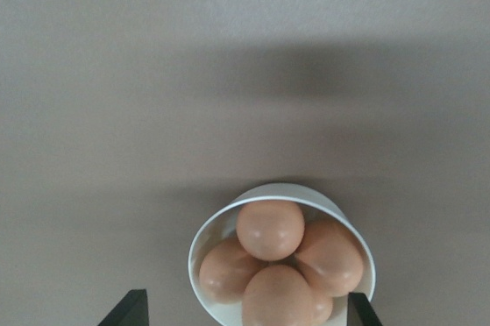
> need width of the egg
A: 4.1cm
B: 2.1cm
A
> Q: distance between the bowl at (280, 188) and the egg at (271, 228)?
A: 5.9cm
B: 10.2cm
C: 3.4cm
C
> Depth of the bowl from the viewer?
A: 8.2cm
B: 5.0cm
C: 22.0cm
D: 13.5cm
C
